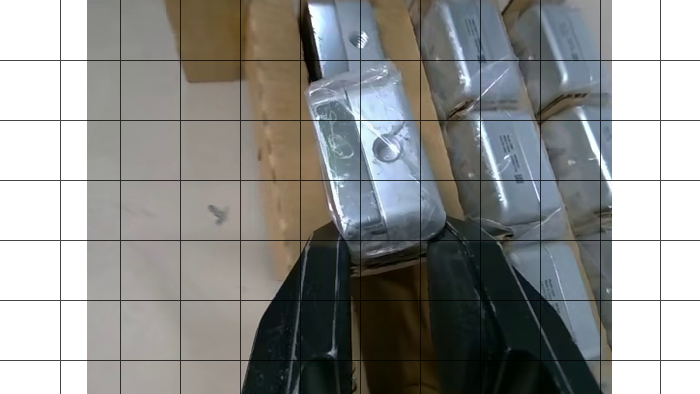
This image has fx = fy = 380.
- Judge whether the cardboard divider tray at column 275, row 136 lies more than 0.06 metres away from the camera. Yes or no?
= yes
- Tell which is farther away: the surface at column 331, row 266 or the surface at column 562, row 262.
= surface at column 562, row 262
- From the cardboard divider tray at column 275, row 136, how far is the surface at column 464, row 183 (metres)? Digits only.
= 0.058
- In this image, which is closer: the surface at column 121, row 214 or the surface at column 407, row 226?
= surface at column 407, row 226
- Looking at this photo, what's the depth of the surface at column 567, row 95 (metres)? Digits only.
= 0.126
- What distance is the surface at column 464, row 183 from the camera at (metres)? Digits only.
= 0.118
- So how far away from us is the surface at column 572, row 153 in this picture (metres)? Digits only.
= 0.126
